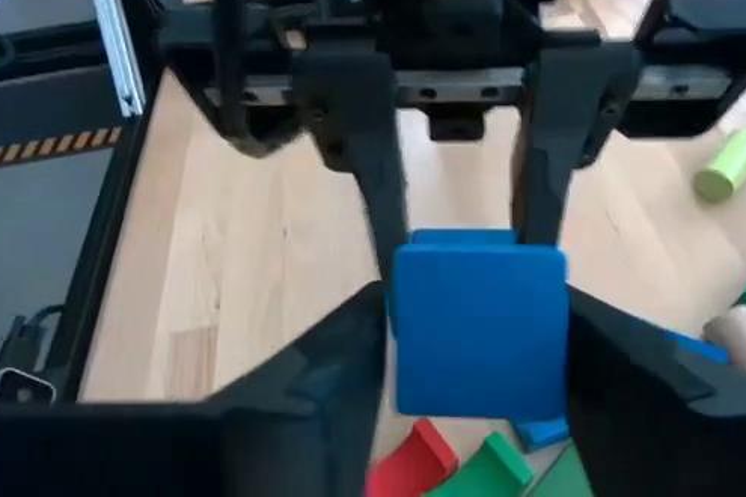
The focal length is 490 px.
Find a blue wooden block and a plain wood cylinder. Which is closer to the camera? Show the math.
Blue wooden block: at (481, 309), depth ≈ 8.7 cm
Plain wood cylinder: at (736, 330), depth ≈ 29.2 cm
Compare the depths: 8.7 < 29.2
Closer: blue wooden block
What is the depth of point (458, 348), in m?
0.088
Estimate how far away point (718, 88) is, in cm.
15.7
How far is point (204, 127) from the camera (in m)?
0.489
